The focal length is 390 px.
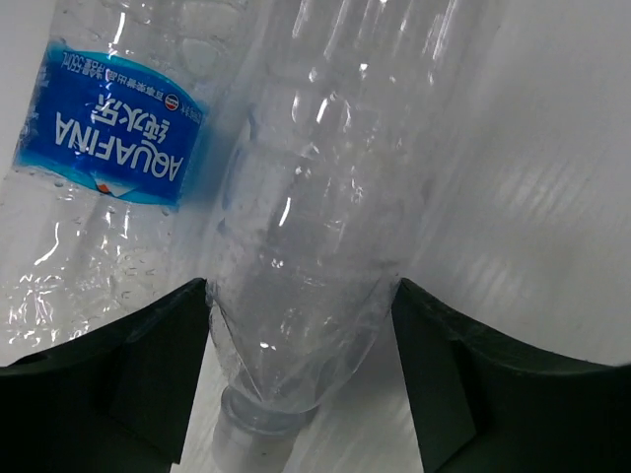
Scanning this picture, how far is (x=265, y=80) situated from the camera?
17.2 cm

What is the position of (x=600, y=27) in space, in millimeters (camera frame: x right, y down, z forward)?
(114, -87, 154)

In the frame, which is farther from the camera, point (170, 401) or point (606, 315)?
point (606, 315)

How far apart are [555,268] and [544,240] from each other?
0.039ft

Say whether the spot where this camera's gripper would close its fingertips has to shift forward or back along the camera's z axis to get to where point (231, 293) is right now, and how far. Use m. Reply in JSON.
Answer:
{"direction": "forward", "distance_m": 0.021}

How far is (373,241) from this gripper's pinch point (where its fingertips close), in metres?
0.036

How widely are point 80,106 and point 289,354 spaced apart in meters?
0.116

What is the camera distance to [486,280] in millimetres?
156

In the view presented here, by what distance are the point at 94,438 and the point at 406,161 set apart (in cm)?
14.0

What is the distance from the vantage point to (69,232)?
0.598ft

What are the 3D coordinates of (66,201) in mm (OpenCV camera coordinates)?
(-121, -19, 183)

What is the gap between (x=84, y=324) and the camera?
0.179 m

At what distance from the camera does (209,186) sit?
17.4cm

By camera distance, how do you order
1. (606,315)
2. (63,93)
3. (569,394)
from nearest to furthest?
(569,394) → (63,93) → (606,315)

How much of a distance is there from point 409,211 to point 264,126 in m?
0.074

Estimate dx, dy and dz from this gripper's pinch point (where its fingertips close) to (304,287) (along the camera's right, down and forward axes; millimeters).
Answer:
(0, 3, 14)

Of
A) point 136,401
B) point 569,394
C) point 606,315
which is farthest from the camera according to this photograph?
point 606,315

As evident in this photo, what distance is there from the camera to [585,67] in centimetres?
15.4

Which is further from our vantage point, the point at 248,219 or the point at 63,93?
the point at 248,219

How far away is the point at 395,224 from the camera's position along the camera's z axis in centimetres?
16.2

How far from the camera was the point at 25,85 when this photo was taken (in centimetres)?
18.9

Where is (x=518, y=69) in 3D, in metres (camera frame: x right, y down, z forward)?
(0.083, -0.071, 0.158)

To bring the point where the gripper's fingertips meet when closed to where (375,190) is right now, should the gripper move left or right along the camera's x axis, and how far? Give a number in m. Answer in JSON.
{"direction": "right", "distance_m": 0.030}

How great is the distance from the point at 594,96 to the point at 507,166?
44mm

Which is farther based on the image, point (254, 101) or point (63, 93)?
point (254, 101)

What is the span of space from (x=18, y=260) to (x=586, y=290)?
25.4 centimetres

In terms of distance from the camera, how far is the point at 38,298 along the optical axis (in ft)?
0.600
